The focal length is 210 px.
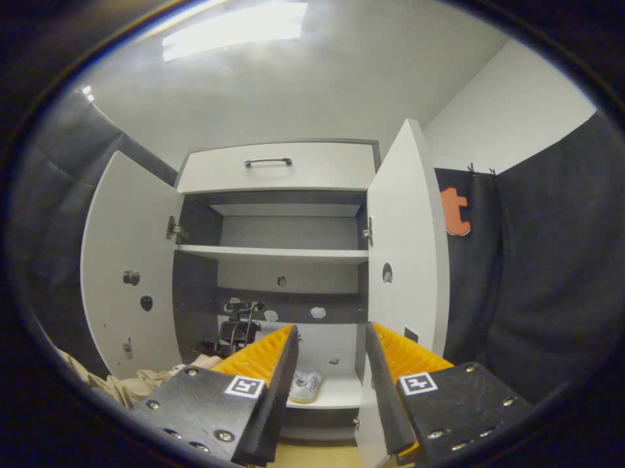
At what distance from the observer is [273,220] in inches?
28.28

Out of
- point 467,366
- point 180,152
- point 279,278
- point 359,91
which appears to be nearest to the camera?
point 467,366

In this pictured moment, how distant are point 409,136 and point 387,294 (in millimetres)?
247

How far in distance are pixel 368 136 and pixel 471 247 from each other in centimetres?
162.3

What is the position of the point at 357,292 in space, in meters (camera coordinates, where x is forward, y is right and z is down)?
(0.632, 0.143, 0.212)

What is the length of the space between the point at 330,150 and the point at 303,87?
52.24 inches

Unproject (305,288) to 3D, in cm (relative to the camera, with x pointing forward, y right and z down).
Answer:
(66.2, -2.6, 20.4)

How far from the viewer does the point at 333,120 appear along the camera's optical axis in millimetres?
1644

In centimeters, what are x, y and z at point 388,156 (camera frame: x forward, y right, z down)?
(28.7, 11.5, -13.7)

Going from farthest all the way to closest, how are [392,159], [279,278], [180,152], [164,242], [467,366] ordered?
1. [180,152]
2. [279,278]
3. [164,242]
4. [392,159]
5. [467,366]

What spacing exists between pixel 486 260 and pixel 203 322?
1176 millimetres

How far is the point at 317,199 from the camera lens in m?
0.50

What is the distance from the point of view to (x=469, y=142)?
3.374ft

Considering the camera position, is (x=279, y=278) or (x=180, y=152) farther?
(x=180, y=152)

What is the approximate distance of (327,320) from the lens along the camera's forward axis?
2.049ft

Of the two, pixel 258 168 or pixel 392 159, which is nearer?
pixel 392 159

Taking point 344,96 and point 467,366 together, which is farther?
point 344,96

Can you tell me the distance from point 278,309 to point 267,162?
510mm

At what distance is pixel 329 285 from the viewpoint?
0.66m

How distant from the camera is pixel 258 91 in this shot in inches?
49.51

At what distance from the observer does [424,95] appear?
47.62 inches

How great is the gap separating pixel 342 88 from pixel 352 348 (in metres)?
1.86

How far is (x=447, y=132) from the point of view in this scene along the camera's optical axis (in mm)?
1283
